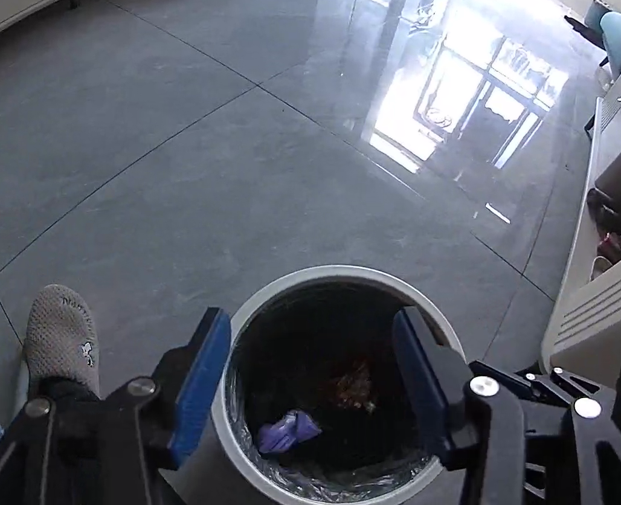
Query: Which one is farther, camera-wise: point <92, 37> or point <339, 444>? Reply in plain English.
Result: The more distant is point <92, 37>.
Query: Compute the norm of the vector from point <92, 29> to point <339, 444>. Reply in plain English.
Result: Around 54.3 in.
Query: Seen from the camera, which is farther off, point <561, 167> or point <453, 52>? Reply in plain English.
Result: Point <453, 52> lies farther out.
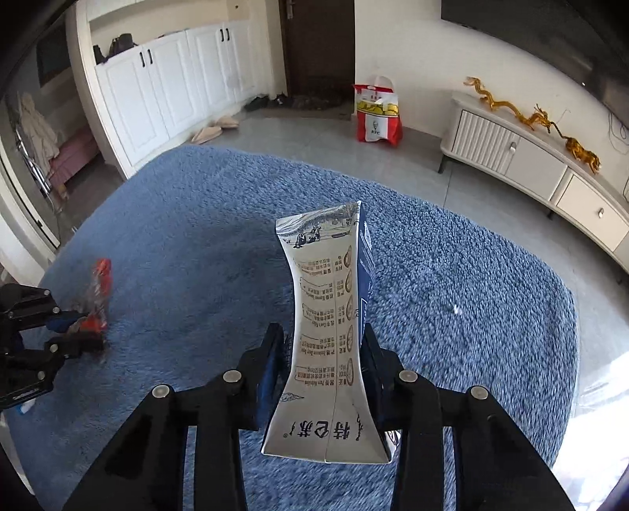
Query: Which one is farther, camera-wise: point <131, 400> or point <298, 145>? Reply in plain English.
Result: The more distant is point <298, 145>.
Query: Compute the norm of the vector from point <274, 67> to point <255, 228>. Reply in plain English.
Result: Around 94.2 in.
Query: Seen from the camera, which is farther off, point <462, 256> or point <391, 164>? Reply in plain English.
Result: Point <391, 164> lies farther out.
